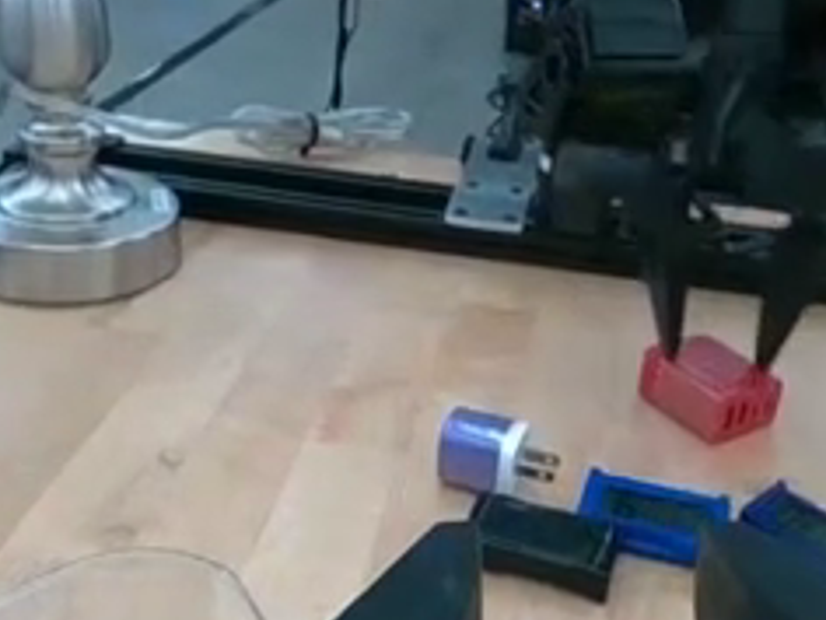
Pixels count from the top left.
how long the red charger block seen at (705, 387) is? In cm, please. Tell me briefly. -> About 7 centimetres.
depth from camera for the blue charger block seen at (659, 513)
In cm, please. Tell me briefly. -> 48 centimetres.
